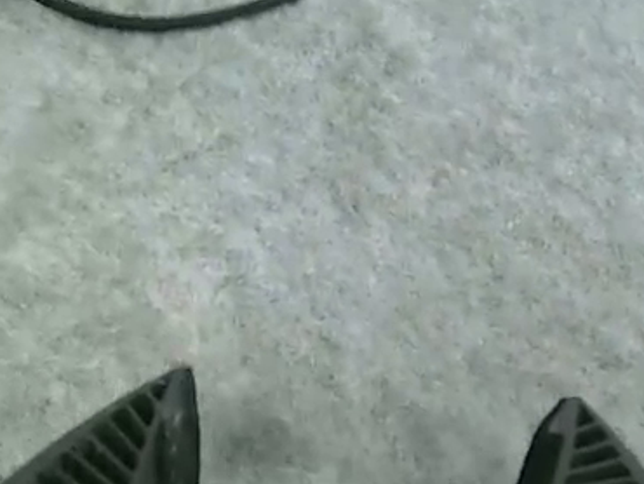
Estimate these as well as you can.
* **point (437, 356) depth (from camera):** 21.8 centimeters.
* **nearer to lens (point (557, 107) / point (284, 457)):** Point (284, 457).
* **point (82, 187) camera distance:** 19.7 centimeters.
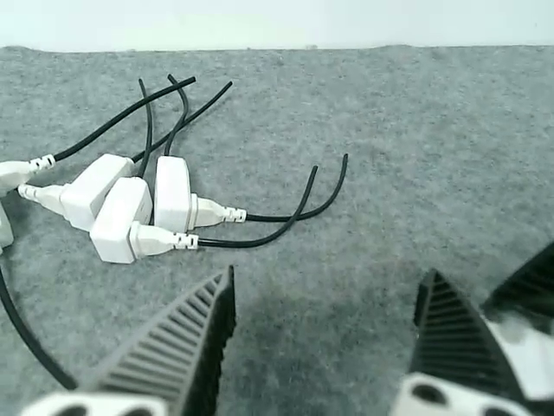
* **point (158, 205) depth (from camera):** 20.0 centimeters.
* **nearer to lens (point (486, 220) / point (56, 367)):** Point (56, 367).
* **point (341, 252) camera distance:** 21.3 centimeters.
